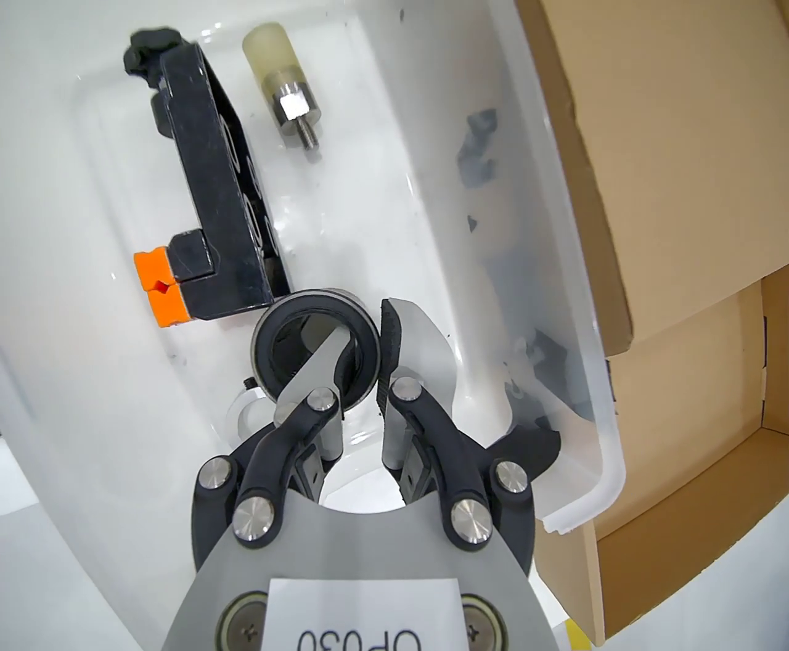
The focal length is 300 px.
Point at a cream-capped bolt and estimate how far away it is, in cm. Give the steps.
Pixel: (282, 79)
Edge pixels: (263, 97), (306, 78)
Apparent span = sqrt((306 - 263)**2 + (97 - 78)**2) = 47 px
Actual span ~ 2.5 cm
Depth = focal length * actual span / apparent span = 300 * 2.5 / 47 = 16.0 cm
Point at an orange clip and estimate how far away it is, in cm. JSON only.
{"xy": [210, 203], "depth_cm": 11.4}
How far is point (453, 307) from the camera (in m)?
0.198
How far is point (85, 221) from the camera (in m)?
0.161
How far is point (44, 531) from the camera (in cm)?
18.0
